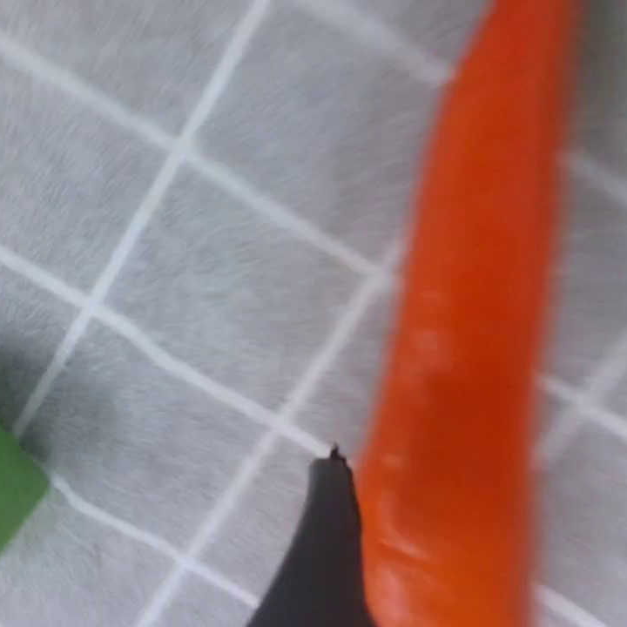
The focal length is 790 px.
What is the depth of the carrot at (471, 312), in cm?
15.3
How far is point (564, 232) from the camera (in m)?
0.17
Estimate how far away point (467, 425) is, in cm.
15.3
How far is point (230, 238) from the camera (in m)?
0.17
